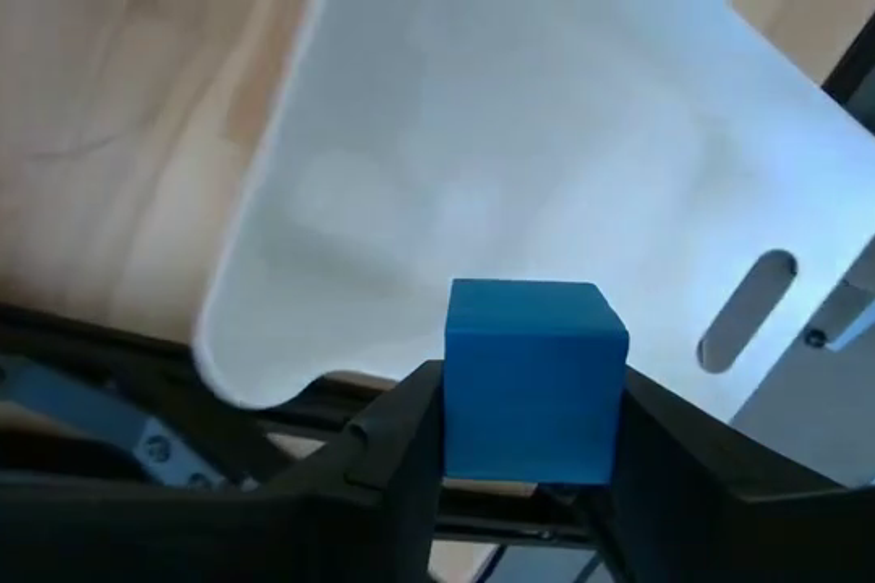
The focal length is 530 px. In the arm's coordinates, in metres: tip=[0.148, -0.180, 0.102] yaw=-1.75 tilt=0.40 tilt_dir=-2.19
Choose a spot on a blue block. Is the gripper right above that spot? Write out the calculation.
Blue block: at (533, 381)
Where the gripper would land: (525, 388)
Error right in the image ≈ -0.006 m
Error up in the image ≈ 0.014 m
Image right, in the arm's axes = (cos(yaw), sin(yaw)) = (cos(-1.75), sin(-1.75)) = (-0.178, -0.984)
Image up, in the arm's axes = (-sin(yaw), cos(yaw)) = (0.984, -0.178)
Move = error right × image right + error up × image up = -0.006 × (-0.178, -0.984) + 0.014 × (0.984, -0.178) = (0.015, 0.003) m
New position = tip + move = (0.148, -0.180) + (0.015, 0.003) = (0.163, -0.177) m
Length of the move = √(0.015² + 0.003²) = 0.015 m
Lined up (within 0.02 m)? 0.015 < 0.02, so yes
